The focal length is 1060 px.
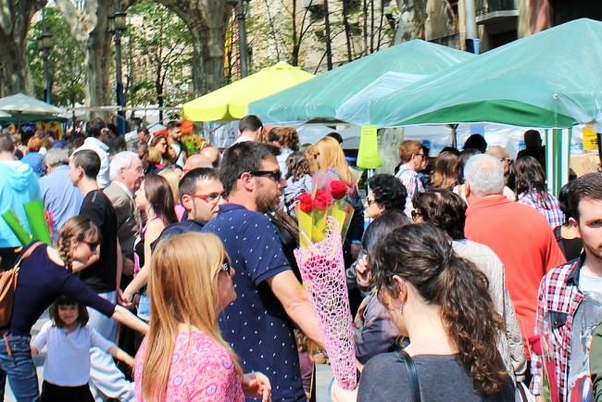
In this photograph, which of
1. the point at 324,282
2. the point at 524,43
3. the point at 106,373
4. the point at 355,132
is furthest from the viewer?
the point at 355,132

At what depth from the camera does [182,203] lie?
580 centimetres

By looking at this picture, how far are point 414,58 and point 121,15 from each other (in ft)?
61.2

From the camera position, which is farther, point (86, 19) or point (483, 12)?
point (483, 12)

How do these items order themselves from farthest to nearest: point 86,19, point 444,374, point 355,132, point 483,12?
point 483,12 > point 86,19 > point 355,132 > point 444,374

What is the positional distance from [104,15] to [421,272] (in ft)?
87.2

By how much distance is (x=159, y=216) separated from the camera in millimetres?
7196

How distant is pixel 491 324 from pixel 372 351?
114cm

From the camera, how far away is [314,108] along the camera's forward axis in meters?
11.0

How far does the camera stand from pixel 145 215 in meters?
8.90

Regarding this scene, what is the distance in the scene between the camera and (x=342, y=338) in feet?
11.7

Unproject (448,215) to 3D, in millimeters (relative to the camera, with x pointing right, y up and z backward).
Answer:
(670, -65, -4776)

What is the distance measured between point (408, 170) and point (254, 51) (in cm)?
3616

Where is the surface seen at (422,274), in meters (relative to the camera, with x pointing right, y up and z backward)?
(0.34, -0.21, -2.95)

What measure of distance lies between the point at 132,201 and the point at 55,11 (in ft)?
177

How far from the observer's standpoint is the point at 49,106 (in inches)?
1032

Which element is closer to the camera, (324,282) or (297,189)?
(324,282)

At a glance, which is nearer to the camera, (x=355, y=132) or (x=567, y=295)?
(x=567, y=295)

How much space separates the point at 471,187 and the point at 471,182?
0.12ft

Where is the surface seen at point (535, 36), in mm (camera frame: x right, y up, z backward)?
(1993, 1397, -8894)

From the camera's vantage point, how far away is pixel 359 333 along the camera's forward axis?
4.05m

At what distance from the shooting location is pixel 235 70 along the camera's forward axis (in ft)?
159

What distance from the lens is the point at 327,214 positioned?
12.1ft
